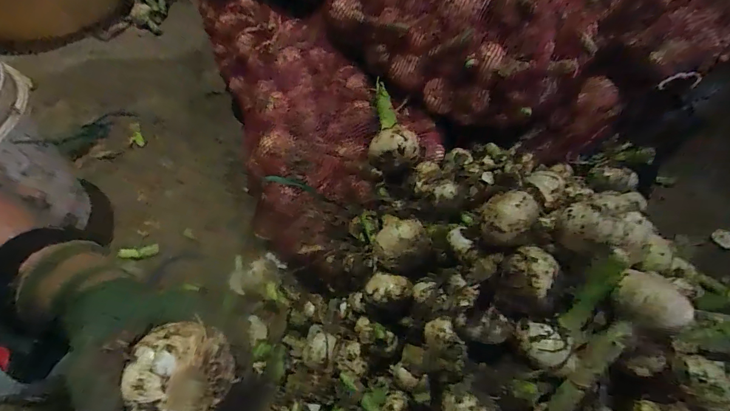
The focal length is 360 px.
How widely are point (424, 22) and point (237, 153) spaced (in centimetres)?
42.9

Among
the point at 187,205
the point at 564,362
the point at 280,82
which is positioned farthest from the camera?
the point at 187,205

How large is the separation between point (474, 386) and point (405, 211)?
0.214 m

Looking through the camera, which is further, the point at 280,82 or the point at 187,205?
the point at 187,205

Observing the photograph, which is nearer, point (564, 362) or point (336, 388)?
point (564, 362)

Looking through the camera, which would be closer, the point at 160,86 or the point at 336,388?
the point at 336,388

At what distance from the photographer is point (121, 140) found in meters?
0.716

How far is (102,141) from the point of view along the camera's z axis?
0.708 m

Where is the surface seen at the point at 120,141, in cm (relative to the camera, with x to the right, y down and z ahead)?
(-49.2, -12.9, 71.4)

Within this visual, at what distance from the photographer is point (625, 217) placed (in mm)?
278

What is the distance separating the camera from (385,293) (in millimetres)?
418

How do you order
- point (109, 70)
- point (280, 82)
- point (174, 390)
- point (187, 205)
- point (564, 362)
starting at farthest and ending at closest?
point (109, 70) > point (187, 205) > point (280, 82) > point (564, 362) > point (174, 390)

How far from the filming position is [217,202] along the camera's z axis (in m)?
0.667

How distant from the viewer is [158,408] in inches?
7.63

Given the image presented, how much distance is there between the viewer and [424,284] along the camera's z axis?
0.435 meters

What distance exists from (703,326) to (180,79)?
102.0cm

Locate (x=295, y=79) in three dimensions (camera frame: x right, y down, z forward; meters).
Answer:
(-0.114, -0.205, 0.585)

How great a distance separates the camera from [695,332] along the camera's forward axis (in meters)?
0.360

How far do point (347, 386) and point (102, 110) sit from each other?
0.744 meters

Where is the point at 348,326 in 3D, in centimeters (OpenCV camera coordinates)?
(-2.3, 16.6, 50.8)

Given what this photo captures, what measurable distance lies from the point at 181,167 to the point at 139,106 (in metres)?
0.216

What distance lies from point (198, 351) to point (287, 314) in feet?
1.039

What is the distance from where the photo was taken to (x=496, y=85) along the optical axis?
50.8 cm
